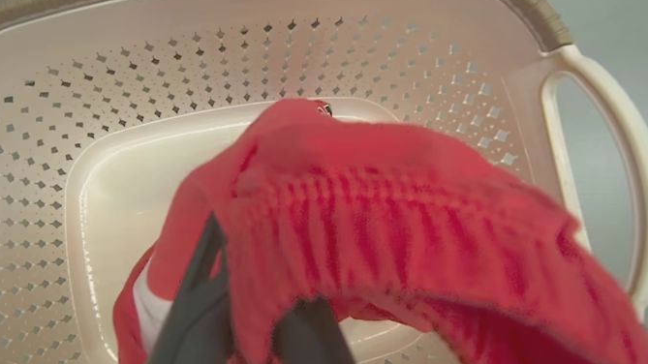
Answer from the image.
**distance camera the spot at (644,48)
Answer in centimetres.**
Somewhere near 33.7 cm.

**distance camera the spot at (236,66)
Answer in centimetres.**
Somewhere near 22.4 cm.

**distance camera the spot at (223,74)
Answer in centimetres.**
Somewhere near 22.8 cm.

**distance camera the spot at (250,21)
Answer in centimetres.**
Somewhere near 19.3 cm.

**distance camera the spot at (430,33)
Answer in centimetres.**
Somewhere near 20.3 cm.

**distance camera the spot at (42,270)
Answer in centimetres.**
Somewhere near 23.6 cm.

